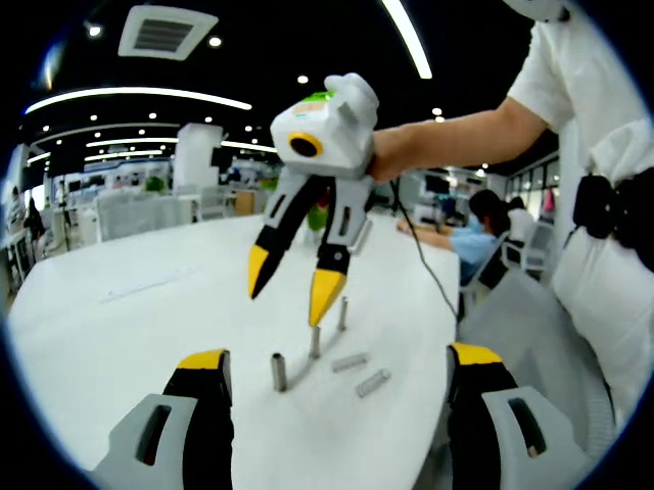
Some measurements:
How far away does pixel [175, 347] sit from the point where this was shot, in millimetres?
226 mm
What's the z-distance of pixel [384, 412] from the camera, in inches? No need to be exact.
7 in
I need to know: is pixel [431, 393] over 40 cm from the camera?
no
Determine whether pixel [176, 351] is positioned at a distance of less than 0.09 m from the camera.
no
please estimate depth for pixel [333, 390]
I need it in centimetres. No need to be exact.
22 cm
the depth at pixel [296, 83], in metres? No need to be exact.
2.95 m
